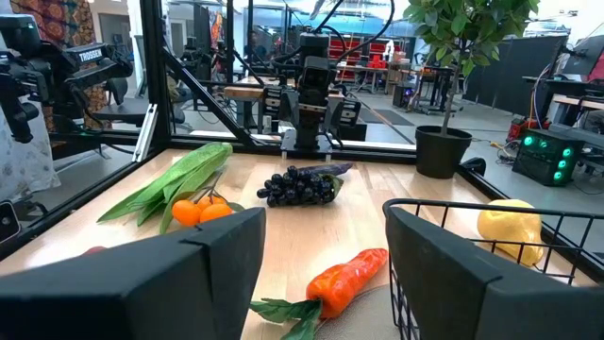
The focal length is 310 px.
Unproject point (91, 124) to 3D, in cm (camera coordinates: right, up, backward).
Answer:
(-58.4, 13.0, -84.9)

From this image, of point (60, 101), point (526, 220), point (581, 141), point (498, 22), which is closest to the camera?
point (526, 220)

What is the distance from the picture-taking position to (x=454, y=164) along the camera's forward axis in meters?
0.68

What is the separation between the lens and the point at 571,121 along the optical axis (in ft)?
10.08

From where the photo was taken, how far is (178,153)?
741 mm

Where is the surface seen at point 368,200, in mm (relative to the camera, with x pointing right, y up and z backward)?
(122, -54, -568)

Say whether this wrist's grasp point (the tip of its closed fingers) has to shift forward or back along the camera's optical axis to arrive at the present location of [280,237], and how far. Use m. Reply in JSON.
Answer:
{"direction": "forward", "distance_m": 0.328}

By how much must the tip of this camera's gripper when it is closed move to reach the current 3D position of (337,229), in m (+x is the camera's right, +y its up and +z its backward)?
(0.043, -0.069, -0.360)

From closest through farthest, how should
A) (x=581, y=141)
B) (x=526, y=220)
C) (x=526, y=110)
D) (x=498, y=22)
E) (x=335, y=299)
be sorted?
(x=335, y=299) → (x=526, y=220) → (x=498, y=22) → (x=581, y=141) → (x=526, y=110)

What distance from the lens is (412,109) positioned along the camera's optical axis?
181.52 inches

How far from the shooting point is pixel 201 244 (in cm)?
6.5

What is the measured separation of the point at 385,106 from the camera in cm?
469.8

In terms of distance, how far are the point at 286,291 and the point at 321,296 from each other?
59 mm

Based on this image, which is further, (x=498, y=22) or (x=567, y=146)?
(x=567, y=146)

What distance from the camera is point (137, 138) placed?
781 millimetres

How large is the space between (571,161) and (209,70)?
10.943 feet

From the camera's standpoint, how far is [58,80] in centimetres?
70.8

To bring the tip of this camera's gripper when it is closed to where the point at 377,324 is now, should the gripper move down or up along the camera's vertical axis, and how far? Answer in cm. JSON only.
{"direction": "down", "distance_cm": 13.4}

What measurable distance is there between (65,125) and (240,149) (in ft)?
1.49

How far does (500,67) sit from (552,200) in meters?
2.54

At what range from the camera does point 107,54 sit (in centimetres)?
89.0

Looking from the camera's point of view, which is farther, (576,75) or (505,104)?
(505,104)

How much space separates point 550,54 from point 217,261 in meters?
4.68

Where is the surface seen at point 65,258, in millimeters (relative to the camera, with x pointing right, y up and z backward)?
(-282, -104, -365)

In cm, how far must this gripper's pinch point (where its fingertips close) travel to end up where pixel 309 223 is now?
37.5

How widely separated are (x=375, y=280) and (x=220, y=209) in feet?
0.74

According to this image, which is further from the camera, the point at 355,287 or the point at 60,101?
the point at 60,101
